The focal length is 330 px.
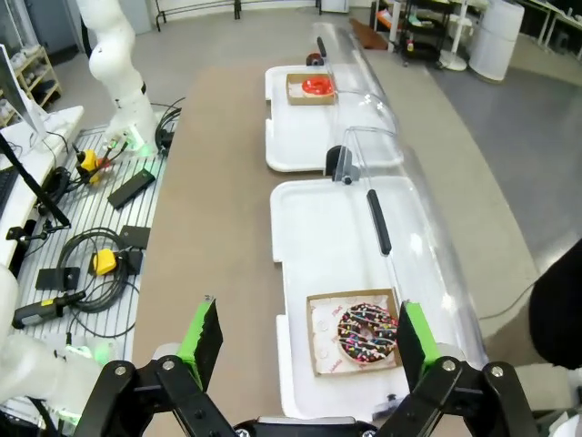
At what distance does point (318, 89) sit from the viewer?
852 millimetres

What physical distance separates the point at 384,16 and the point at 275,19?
123.6cm

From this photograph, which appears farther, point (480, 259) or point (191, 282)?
point (480, 259)

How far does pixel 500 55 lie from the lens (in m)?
2.446

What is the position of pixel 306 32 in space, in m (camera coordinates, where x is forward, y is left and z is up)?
(3.050, -0.152, 1.989)

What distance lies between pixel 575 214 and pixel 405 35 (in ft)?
7.196

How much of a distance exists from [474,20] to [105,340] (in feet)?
13.195

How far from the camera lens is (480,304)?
4.616 ft

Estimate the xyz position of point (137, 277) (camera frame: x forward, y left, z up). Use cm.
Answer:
(73.9, 37.2, -12.8)

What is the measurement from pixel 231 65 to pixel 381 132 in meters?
0.710

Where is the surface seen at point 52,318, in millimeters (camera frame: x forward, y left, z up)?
(658, 601, -236)

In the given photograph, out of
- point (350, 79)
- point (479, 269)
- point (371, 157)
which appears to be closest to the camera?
point (371, 157)

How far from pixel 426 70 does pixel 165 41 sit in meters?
2.729

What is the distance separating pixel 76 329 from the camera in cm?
64.6

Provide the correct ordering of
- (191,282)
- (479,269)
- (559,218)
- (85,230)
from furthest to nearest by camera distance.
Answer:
(559,218)
(479,269)
(85,230)
(191,282)

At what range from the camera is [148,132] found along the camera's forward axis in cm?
97.2

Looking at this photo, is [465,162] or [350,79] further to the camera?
[465,162]

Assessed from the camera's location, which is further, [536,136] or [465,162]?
[536,136]

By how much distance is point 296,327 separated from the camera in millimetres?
508

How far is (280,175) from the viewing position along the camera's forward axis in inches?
28.04

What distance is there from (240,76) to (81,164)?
0.567m

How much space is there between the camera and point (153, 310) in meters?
0.539

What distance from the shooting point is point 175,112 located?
102.8 cm
